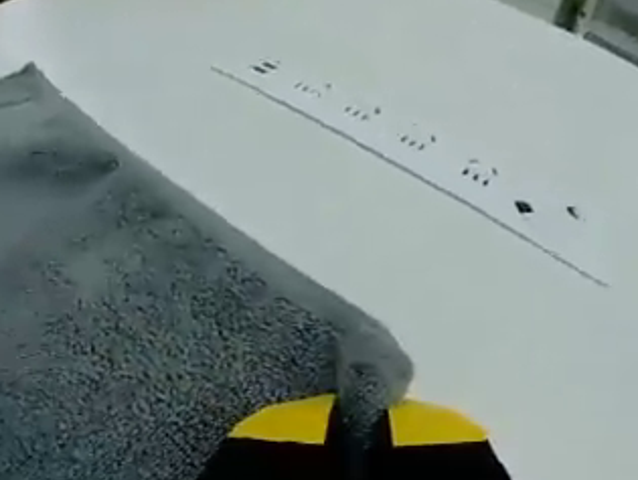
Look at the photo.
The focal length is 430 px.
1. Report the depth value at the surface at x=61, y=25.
The surface at x=61, y=25 sits 35.0 cm from the camera.
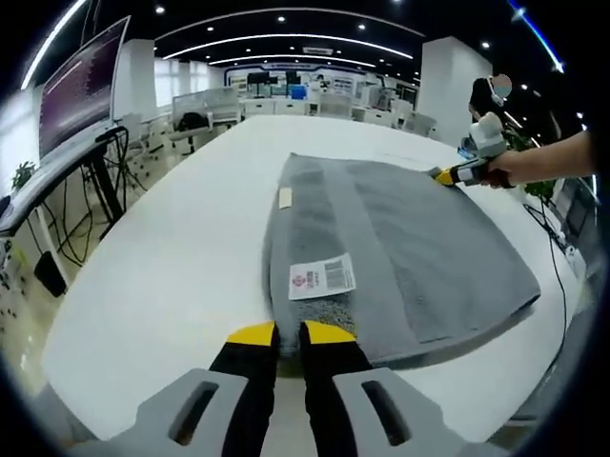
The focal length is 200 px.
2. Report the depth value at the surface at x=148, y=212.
The surface at x=148, y=212 sits 22.1 cm from the camera.
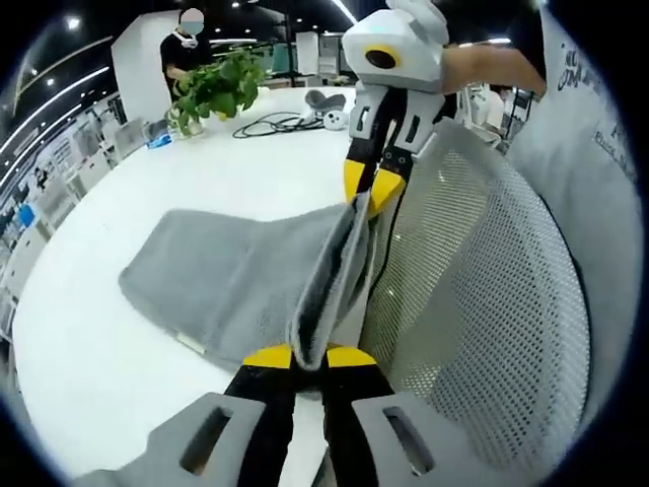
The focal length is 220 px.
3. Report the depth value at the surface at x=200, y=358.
The surface at x=200, y=358 sits 17.8 cm from the camera.
